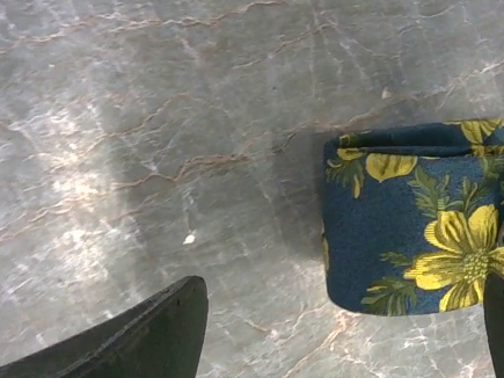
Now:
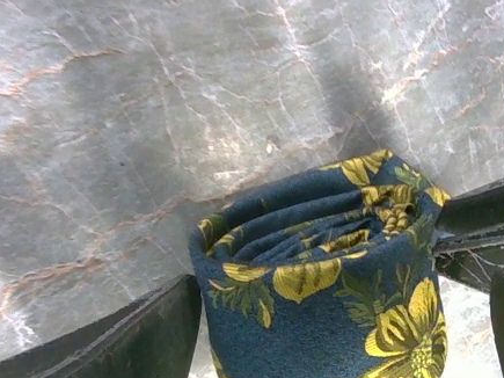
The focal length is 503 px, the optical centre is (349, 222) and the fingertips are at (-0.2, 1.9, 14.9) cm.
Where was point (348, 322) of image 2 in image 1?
[414, 208]
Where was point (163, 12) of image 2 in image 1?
out of view
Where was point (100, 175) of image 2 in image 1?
[257, 93]
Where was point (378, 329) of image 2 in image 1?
[437, 222]
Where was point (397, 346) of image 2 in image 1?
[452, 244]
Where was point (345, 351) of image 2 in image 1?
[408, 231]
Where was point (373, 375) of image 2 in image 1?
[427, 259]
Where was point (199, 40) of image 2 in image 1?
[344, 1]
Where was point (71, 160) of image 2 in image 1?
[239, 79]
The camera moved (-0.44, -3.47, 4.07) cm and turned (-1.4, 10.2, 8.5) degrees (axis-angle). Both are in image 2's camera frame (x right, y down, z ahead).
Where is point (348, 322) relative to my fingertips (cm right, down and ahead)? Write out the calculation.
In image 1: (414, 208)
Lens distortion: small
With the camera's turn undone = (414, 208) rotated by (1.4, -10.2, -8.5) degrees = (321, 193)
Disparity in y = 193 − 322 = -129 px
Pixels from centre = 193 − 222 = -29 px
Depth = (focal length × move down − pixels from centre × move ahead) ÷ disparity = (503 × (-3.47) − (-29) × 4.07) ÷ (-129) = (-1745.41 − (-118.03)) ÷ (-129) = -1627.38 ÷ (-129) = 12.6 cm
Right of the camera = (x − centre x) × depth ÷ focal length = (348 − 349) × 12.6 ÷ 503 = 0.0 cm
Down from the camera = (y − centre y) × depth ÷ focal length = (322 − 222) × 12.6 ÷ 503 = 2.5 cm
From the fingertips = (right, down, depth) − fingertips = (0.0, 2.5, 12.6) − (-0.2, 1.9, 14.9) = (0.2, 0.6, -2.3) cm
Between the fingers? maybe
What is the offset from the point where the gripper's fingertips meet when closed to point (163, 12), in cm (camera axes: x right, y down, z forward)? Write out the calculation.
In image 1: out of view, so can't triangulate
Depth ≈ 15.6 cm
Right of the camera = (x − centre x) × depth ÷ focal length = (163 − 349) × 15.6 ÷ 503 = -5.8 cm
Down from the camera = (y − centre y) × depth ÷ focal length = (12 − 222) × 15.6 ÷ 503 = -6.5 cm
From the fingertips = (right, down, depth) − fingertips = (-5.8, -6.5, 15.6) − (-0.2, 1.9, 14.9) = (-5.6, -8.4, 0.7) cm
Between the fingers? no
